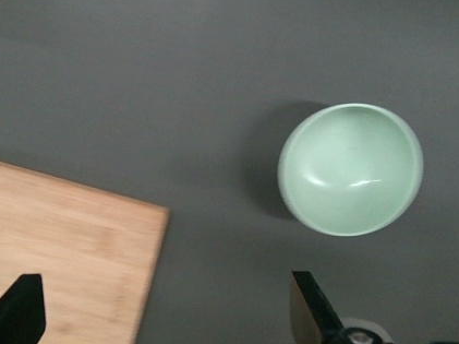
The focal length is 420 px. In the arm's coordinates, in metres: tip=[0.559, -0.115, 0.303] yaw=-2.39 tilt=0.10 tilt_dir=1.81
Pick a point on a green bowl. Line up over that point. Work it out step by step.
Green bowl: pixel (350, 168)
Going straight down, the gripper lands at: (199, 148)
Gap right in the picture ≈ 0.165 m
Gap up in the picture ≈ -0.023 m
Picture right, in the arm's axes = (cos(yaw), sin(yaw)) = (cos(-2.39), sin(-2.39)) = (-0.731, -0.683)
Picture up, in the arm's axes = (-sin(yaw), cos(yaw)) = (0.683, -0.731)
Move = gap right × picture right + gap up × picture up = 0.165 × (-0.731, -0.683) + (-0.023) × (0.683, -0.731) = (-0.136, -0.096) m
Target = tip + move = (0.559, -0.115) + (-0.136, -0.096) = (0.423, -0.211) m
Length of the move = √((-0.136)² + (-0.096)²) = 0.166 m
Lined up already (within 0.02 m)? 0.166 ≥ 0.02, so no
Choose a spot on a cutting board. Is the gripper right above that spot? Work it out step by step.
Cutting board: pixel (7, 250)
Going straight down, the gripper lands at: (199, 148)
Gap right in the picture ≈ -0.225 m
Gap up in the picture ≈ -0.115 m
Picture right, in the arm's axes = (cos(yaw), sin(yaw)) = (cos(-2.39), sin(-2.39)) = (-0.731, -0.683)
Picture up, in the arm's axes = (-sin(yaw), cos(yaw)) = (0.683, -0.731)
Move = gap right × picture right + gap up × picture up = -0.225 × (-0.731, -0.683) + (-0.115) × (0.683, -0.731) = (0.086, 0.238) m
Target = tip + move = (0.559, -0.115) + (0.086, 0.238) = (0.645, 0.123) m
Length of the move = √(0.086² + 0.238²) = 0.253 m
Lined up (within 0.02 m)? 0.253 ≥ 0.02, so no
